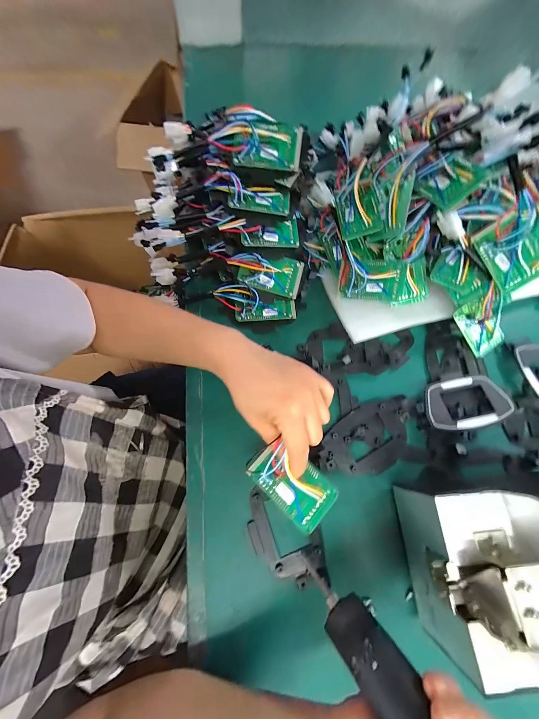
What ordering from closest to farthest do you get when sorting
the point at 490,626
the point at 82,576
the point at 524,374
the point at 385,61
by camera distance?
the point at 490,626
the point at 82,576
the point at 524,374
the point at 385,61

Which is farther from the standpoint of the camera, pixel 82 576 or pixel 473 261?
pixel 473 261

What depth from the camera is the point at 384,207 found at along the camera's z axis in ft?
1.075

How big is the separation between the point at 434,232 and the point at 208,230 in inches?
11.25

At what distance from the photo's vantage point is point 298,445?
219 millimetres

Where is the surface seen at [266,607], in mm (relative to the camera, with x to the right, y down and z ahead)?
(-3, 243, 252)

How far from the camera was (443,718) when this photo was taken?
136 mm

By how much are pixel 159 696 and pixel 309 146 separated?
54.7 centimetres

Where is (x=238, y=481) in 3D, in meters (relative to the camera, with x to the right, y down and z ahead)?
(-0.034, 0.134, 0.282)

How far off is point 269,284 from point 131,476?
0.298m

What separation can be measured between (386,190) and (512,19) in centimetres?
84.6

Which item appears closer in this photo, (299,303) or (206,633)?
(206,633)

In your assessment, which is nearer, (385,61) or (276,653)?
(276,653)

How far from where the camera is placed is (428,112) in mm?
315

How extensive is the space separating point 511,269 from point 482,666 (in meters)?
0.370

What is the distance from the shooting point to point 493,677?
182mm

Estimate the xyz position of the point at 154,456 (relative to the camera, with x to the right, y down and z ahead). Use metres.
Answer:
(-0.157, 0.132, 0.351)

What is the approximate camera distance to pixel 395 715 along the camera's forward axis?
147 mm

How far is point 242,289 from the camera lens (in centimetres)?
34.3

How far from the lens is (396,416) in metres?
0.310

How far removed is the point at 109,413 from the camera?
0.287 m

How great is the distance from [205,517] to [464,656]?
0.240 m

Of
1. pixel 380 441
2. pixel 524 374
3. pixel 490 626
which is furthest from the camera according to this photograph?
pixel 524 374
